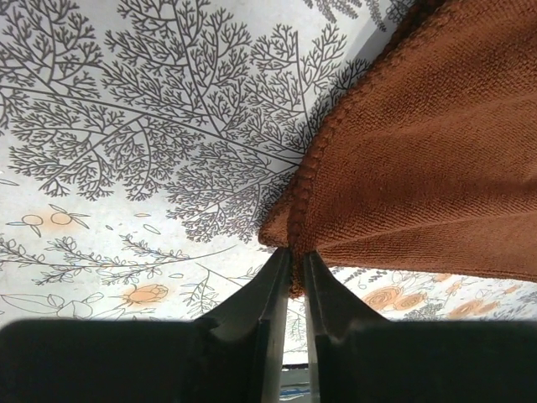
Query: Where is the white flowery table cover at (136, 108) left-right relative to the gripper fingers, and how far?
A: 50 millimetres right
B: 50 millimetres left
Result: B
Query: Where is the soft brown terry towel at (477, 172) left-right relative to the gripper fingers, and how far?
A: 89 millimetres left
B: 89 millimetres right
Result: B
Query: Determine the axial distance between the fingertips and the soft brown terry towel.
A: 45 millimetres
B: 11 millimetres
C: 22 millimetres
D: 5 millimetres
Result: A
